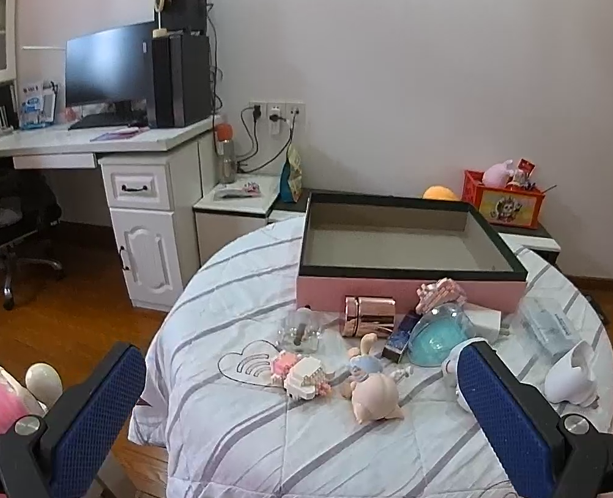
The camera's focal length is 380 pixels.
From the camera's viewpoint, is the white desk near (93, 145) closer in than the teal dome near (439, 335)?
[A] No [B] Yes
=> A
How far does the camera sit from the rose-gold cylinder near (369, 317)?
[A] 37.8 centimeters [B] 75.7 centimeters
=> A
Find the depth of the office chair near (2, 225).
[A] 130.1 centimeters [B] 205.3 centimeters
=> A
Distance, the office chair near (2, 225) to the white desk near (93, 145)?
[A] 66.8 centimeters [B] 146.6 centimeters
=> A
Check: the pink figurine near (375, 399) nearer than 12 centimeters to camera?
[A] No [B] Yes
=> A
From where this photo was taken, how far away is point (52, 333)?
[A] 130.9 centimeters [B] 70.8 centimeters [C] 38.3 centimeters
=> A
